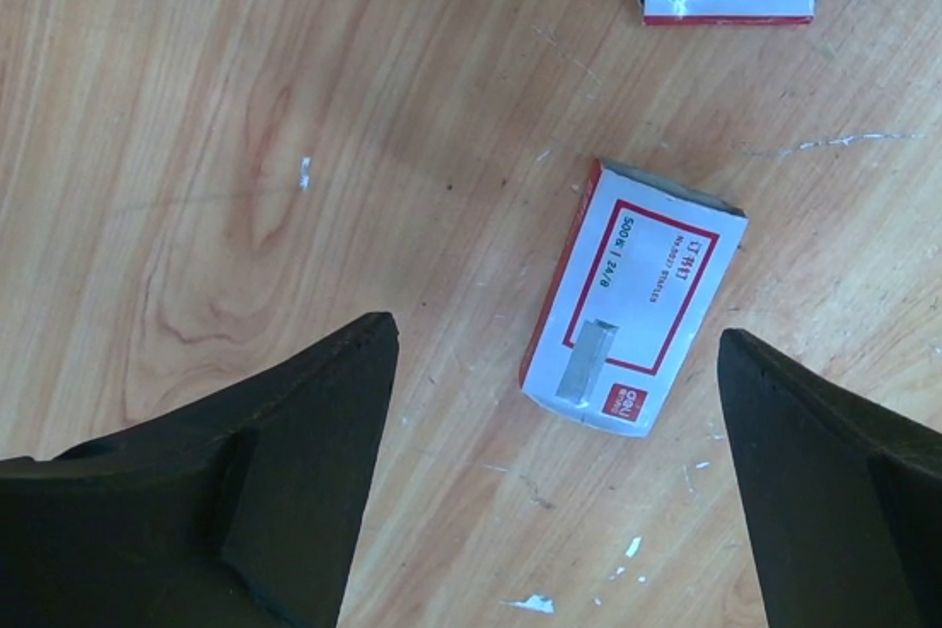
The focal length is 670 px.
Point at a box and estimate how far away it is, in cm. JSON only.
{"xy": [651, 250], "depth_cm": 16.5}
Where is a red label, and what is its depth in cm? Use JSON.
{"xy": [623, 403], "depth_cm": 18.2}
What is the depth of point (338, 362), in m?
0.114
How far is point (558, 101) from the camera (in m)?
0.170
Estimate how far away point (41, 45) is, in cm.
18.0
